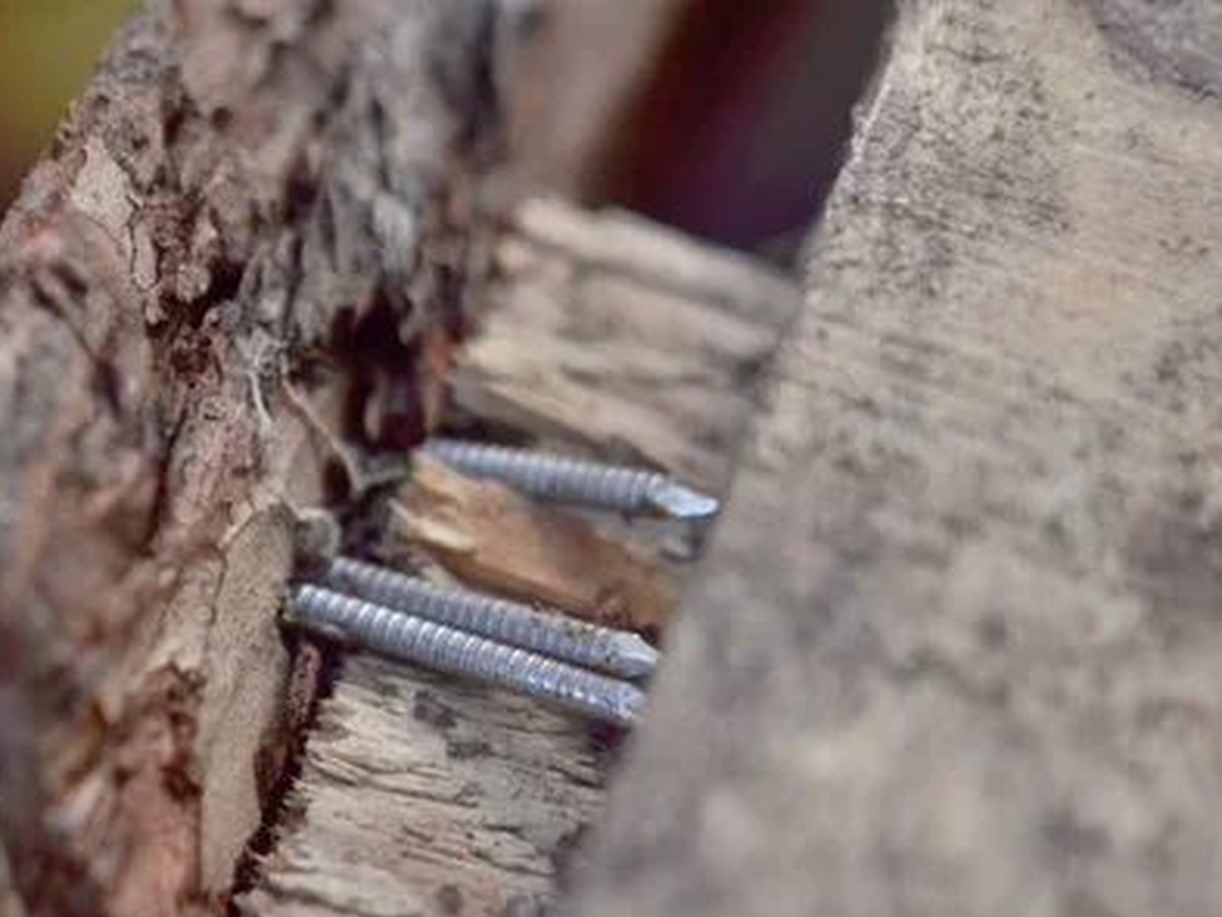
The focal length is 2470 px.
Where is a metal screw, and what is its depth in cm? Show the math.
Location: (464, 654)
Edges: (290, 601), (638, 710)
Size in pixels = sqrt((638 - 290)^2 + (710 - 601)^2) = 365 px
True size: about 3.3 cm
Distance from the camera = focal length * true size / size in pixels = 2470 * 3.3 / 365 = 22.3 cm
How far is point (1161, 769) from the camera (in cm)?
18.2
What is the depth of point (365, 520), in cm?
24.5
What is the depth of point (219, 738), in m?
0.212
